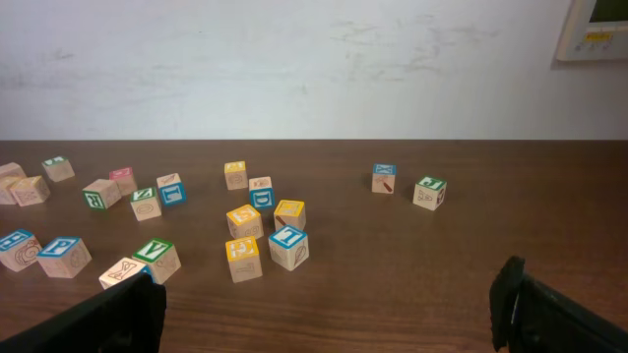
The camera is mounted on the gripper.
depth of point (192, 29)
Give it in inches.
22 in
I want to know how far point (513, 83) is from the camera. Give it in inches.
22 in
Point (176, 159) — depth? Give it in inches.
23 in
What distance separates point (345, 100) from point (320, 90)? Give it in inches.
2 in
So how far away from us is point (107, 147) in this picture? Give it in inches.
25 in
